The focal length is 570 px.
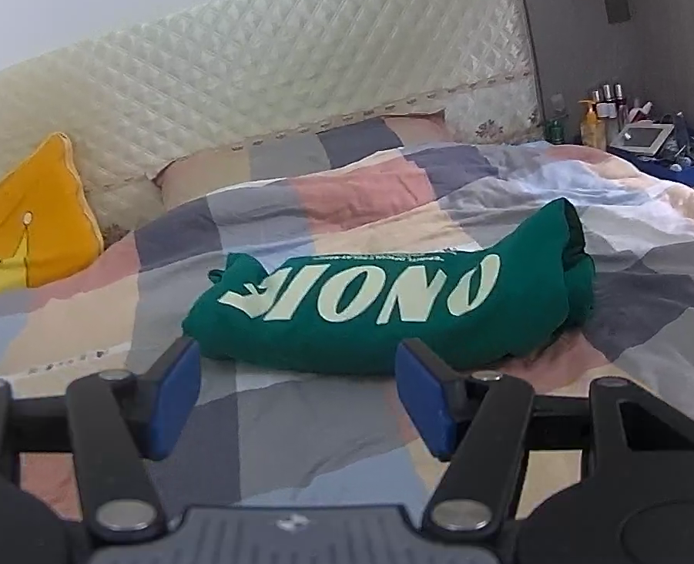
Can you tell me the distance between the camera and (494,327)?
1.832ft

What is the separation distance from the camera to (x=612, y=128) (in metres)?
1.374

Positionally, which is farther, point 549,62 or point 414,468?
point 549,62

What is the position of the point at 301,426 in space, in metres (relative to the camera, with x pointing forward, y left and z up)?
(0.565, 0.044, -0.147)

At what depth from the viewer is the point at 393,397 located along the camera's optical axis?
1.905ft

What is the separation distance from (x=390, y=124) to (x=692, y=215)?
75.5 cm

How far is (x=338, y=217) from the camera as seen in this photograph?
3.378ft

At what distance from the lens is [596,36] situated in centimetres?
139.7

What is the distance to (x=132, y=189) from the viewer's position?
1308mm

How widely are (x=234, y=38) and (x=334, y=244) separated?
626 mm

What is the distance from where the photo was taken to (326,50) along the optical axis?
128.3cm

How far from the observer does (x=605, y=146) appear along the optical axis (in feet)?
4.366

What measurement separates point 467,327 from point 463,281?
0.067 m

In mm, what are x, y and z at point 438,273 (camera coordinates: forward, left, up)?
(644, -104, 9)

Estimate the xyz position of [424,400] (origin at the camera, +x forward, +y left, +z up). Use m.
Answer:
(0.108, -0.015, -0.023)

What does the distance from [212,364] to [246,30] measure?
2.932 feet

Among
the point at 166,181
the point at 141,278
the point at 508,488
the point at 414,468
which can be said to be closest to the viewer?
the point at 508,488

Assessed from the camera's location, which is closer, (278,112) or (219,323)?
(219,323)

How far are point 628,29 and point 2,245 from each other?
1768 millimetres

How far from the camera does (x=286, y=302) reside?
0.658 m

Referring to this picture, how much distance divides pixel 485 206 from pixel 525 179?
11.3 centimetres

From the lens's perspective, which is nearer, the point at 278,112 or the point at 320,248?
the point at 320,248

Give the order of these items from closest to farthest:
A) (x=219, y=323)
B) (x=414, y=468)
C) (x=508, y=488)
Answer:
(x=508, y=488) → (x=414, y=468) → (x=219, y=323)
